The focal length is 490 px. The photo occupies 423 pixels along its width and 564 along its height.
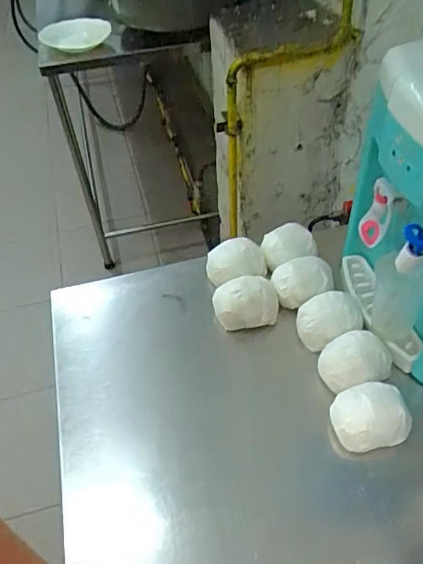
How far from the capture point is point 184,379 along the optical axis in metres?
0.712

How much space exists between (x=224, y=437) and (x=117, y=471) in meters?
0.146

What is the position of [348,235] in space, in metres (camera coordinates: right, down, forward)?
(0.219, -0.074, 0.783)

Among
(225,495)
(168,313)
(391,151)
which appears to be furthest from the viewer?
(168,313)

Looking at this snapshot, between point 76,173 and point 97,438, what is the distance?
1.848 meters

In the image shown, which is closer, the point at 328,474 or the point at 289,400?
the point at 328,474

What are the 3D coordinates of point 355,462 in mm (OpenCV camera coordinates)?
(185, 231, 622)

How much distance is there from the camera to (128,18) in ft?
5.122

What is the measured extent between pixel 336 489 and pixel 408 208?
14.95 inches

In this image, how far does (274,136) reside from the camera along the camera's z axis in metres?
1.224

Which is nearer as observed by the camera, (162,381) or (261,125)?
(162,381)

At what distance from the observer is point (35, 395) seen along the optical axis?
163.7 centimetres

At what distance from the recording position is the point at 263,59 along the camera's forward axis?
1075 millimetres

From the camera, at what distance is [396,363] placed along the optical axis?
68.0cm

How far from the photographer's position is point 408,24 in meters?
0.985

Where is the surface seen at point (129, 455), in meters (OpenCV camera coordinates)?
(-0.106, 0.226, 0.639)

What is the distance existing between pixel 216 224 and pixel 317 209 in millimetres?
517

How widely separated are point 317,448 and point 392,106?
0.425 m

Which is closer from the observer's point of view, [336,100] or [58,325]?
[58,325]

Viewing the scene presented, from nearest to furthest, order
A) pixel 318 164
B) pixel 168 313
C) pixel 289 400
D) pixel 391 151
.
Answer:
pixel 391 151, pixel 289 400, pixel 168 313, pixel 318 164

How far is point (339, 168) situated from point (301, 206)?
152 millimetres

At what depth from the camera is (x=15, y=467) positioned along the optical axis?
166.2 cm

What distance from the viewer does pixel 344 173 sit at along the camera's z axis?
4.427ft
